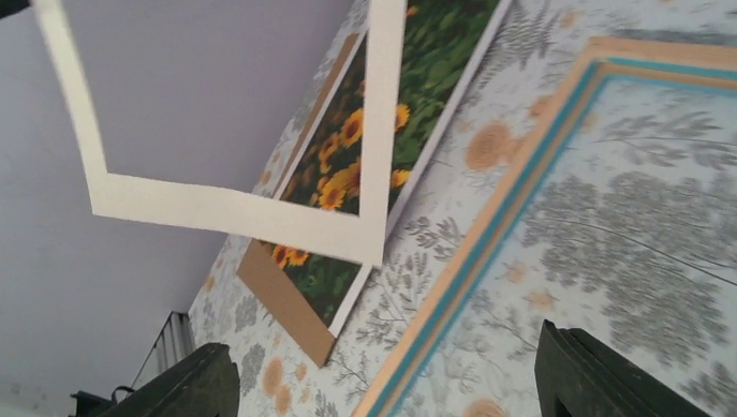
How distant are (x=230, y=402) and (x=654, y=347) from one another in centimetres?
22.9

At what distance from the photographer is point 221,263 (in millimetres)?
776

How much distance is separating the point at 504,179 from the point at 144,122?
0.628 metres

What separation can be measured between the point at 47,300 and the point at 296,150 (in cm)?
49.1

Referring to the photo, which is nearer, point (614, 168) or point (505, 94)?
point (614, 168)

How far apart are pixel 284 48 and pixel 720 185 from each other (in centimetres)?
70.5

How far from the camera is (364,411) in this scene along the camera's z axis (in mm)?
356

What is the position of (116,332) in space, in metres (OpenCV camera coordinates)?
(-0.457, 0.226, 0.841)

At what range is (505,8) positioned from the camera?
1.427 ft

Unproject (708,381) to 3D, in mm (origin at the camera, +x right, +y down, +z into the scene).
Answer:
(160, 81, 212)

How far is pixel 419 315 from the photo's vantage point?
348 millimetres

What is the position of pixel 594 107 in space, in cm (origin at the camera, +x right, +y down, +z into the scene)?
(16.0, -7.1, 32.0)

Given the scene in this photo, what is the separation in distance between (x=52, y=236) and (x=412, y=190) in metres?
0.628

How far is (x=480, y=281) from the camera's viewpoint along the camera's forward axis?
340mm

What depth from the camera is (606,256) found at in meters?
0.273

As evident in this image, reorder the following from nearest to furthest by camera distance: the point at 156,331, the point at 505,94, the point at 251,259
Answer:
the point at 505,94 < the point at 251,259 < the point at 156,331

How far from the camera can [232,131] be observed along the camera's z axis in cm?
80.9

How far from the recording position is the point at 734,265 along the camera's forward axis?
22.1 cm

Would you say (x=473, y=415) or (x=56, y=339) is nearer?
(x=473, y=415)

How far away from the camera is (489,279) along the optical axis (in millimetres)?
334

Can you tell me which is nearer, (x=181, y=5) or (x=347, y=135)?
(x=347, y=135)

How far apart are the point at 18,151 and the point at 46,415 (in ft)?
1.280

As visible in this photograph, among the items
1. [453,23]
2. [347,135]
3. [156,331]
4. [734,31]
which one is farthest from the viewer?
[156,331]
